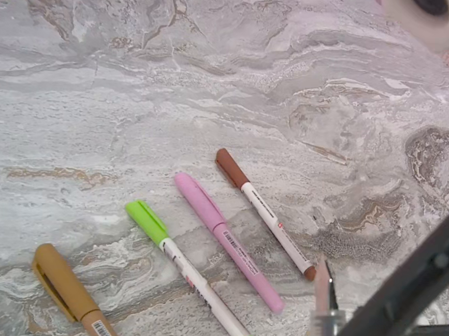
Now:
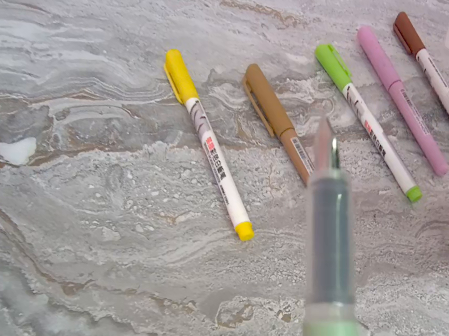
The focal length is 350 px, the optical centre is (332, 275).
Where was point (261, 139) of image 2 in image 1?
[60, 327]
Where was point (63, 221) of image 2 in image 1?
out of view
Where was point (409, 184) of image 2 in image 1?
[240, 335]
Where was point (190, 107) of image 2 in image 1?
out of view
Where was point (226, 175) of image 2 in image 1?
out of view
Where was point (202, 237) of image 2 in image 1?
out of view
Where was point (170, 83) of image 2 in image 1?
out of view
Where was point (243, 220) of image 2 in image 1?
out of view
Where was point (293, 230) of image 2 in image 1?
out of view
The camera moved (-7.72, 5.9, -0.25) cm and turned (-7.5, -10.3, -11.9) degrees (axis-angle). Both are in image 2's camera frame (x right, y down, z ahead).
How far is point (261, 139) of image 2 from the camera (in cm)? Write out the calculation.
Same point in image 1: (60, 327)
Lens distortion: small, but non-square pixels can throw off triangulation
Depth ≈ 24.7 cm
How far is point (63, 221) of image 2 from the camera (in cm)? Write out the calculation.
Same point in image 1: out of view, so can't triangulate
Depth ≈ 20.0 cm
